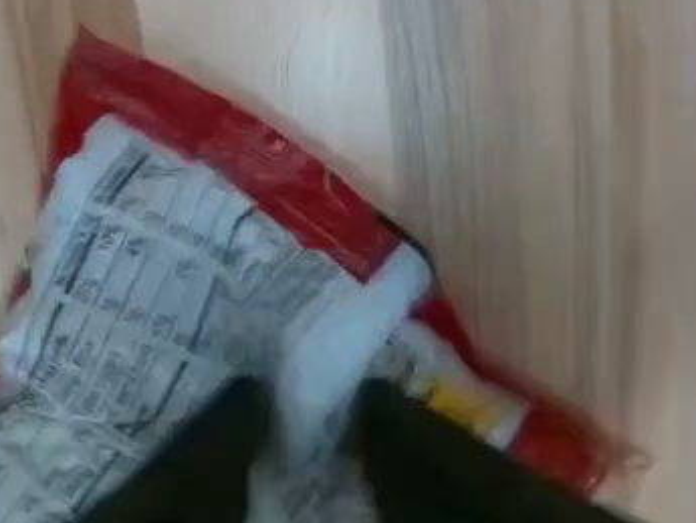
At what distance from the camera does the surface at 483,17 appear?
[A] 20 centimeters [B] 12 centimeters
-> B
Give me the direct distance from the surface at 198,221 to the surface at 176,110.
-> 2 centimeters
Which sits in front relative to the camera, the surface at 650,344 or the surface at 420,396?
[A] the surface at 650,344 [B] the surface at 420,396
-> B
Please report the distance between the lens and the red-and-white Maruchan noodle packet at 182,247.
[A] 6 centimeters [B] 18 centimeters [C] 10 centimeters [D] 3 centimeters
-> C
